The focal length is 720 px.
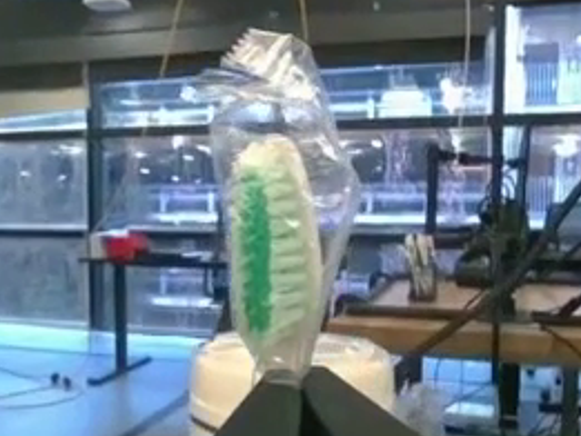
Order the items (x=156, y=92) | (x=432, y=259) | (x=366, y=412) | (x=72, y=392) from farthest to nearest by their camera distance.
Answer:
1. (x=156, y=92)
2. (x=72, y=392)
3. (x=432, y=259)
4. (x=366, y=412)

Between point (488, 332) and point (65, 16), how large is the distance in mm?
4142

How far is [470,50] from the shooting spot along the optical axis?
4356 millimetres

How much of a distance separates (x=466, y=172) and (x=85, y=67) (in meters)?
2.65

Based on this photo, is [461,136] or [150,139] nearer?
[461,136]

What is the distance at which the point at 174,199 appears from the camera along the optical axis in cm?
477.8

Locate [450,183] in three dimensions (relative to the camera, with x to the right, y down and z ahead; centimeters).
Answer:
(82.1, -17.3, 382.5)

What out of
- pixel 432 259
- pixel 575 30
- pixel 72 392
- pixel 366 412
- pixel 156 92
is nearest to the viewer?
pixel 366 412

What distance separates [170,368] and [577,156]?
264.9 centimetres

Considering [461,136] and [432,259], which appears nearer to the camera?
[432,259]

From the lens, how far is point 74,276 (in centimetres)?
489.3

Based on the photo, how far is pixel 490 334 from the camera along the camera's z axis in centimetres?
159.7

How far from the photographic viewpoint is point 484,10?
4374 mm

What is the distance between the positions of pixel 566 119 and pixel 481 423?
2.06 metres

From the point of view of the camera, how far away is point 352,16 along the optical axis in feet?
14.79

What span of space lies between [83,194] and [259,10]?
1.70 meters

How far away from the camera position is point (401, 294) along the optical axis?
6.825 ft

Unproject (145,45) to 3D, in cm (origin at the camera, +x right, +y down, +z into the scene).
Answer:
(-95.9, -113.2, 476.7)

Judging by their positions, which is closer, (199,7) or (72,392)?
(72,392)

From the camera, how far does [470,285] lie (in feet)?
6.02

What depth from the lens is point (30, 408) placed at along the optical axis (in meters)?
3.55

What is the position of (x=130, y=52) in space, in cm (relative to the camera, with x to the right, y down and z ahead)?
(-106.9, -109.6, 479.0)

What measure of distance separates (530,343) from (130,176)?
366.7cm
